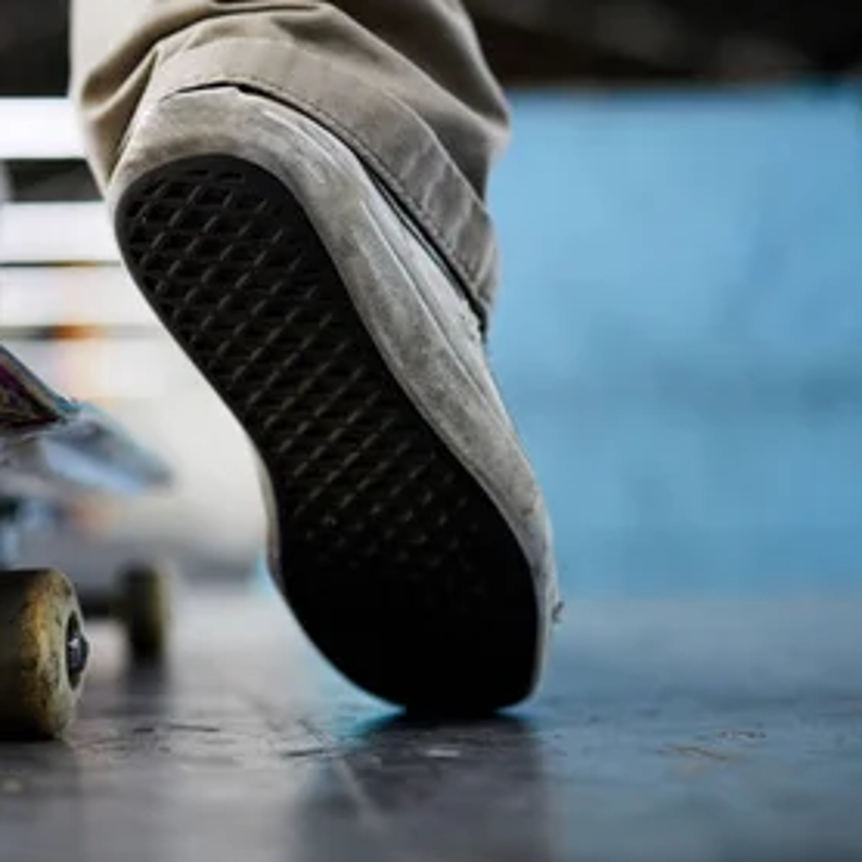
distance from camera to the gray canvas sneaker:
0.807 m
